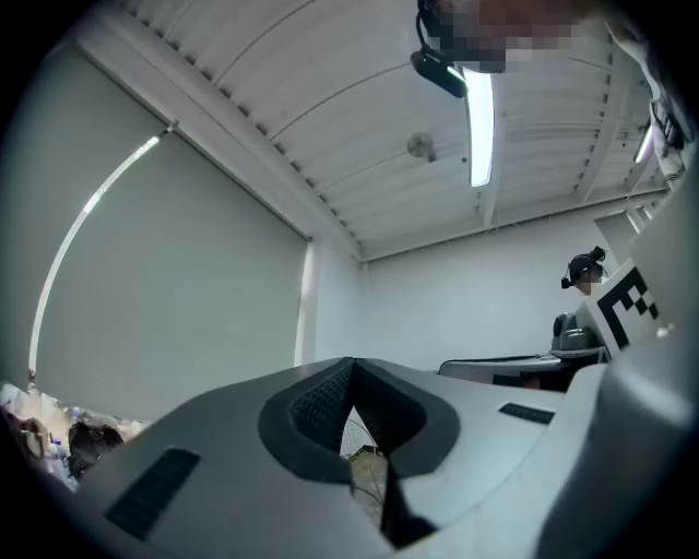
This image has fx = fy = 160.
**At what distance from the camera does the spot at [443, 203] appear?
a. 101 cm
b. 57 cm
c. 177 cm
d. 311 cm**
c

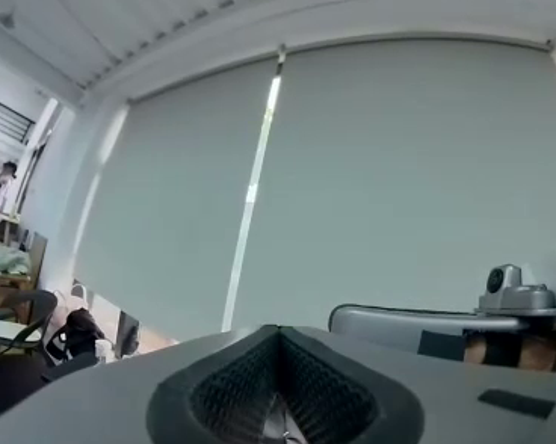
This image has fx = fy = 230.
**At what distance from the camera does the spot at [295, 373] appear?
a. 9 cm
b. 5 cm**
a

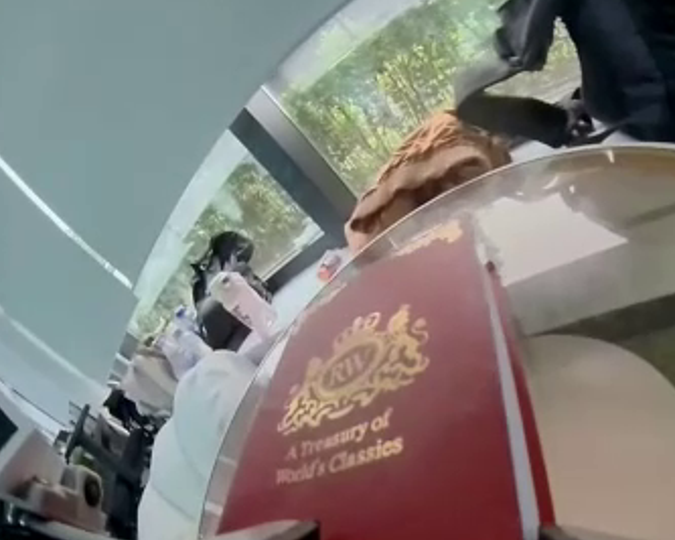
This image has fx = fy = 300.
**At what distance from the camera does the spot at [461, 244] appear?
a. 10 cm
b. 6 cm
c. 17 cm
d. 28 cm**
c

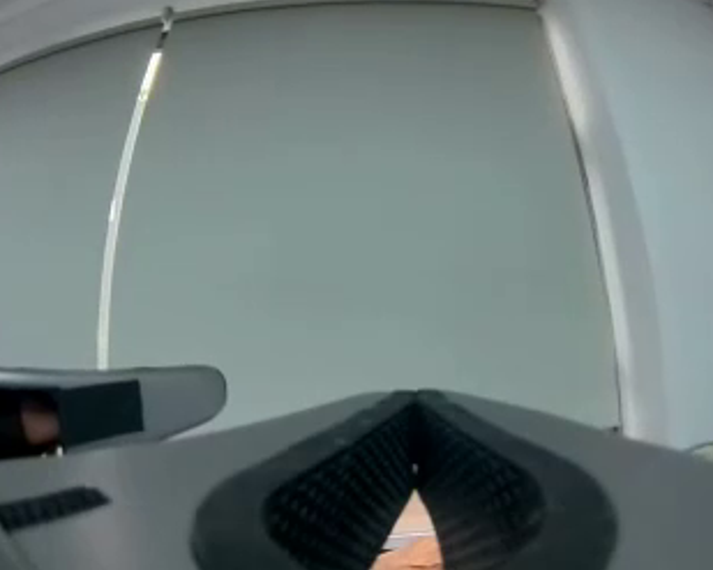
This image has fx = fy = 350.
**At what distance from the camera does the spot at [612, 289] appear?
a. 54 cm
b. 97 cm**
b

